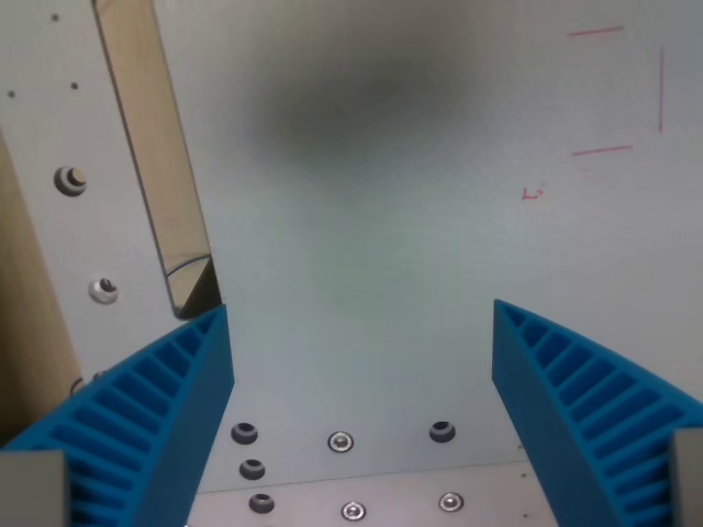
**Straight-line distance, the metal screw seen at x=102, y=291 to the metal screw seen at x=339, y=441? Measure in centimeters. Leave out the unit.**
18.6

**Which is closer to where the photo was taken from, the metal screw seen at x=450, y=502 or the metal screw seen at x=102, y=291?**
metal screw seen at x=102, y=291

